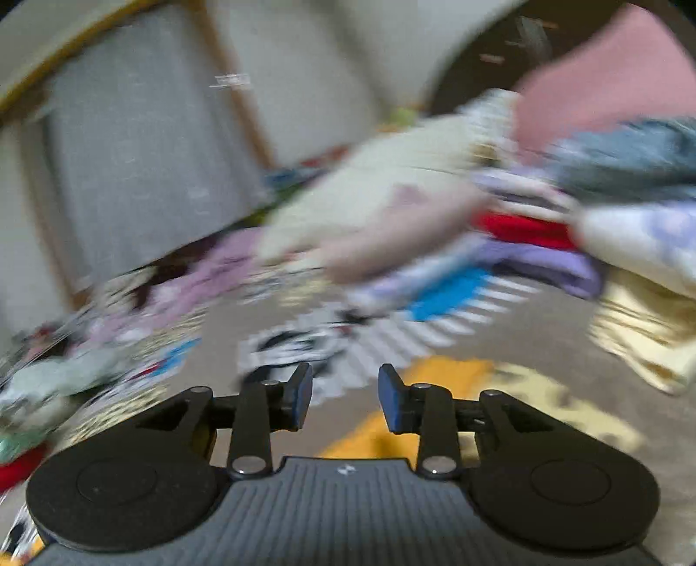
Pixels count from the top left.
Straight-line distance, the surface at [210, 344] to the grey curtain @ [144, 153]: 1386 millimetres.
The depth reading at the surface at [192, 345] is 667 millimetres.
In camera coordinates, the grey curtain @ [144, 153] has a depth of 1364 millimetres.
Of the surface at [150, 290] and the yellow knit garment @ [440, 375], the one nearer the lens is the yellow knit garment @ [440, 375].
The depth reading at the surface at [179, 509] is 40 millimetres.
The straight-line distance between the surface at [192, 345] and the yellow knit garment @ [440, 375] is 594 millimetres.
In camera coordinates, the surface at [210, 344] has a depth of 610 millimetres.
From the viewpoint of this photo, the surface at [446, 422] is 73 millimetres away.
